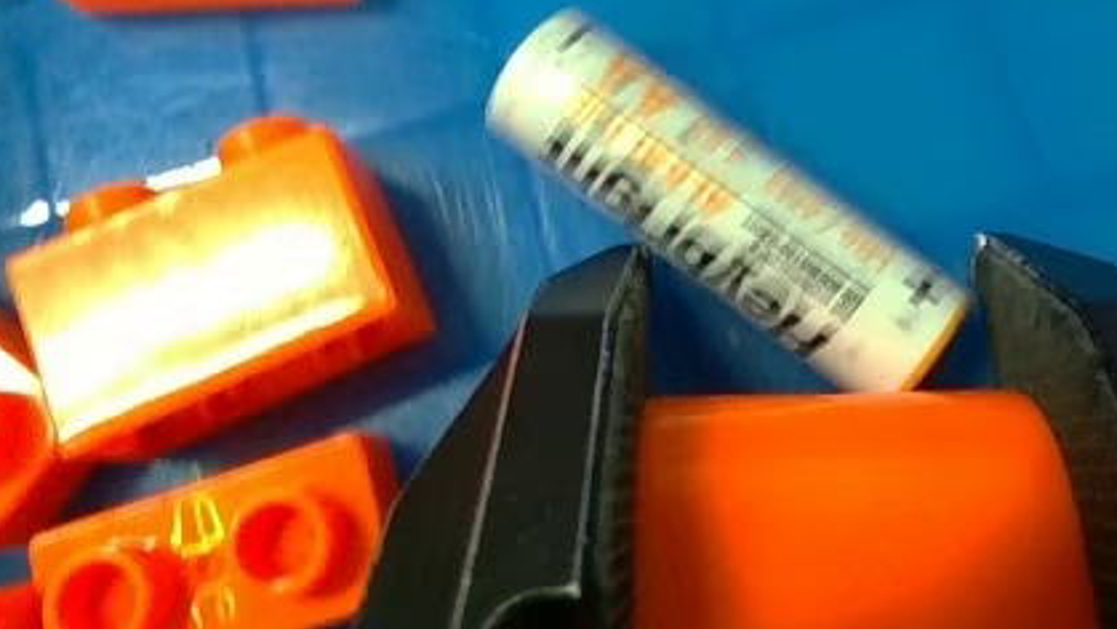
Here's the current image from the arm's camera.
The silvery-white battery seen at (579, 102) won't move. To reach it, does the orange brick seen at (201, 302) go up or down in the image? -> up
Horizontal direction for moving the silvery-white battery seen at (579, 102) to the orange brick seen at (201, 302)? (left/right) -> left
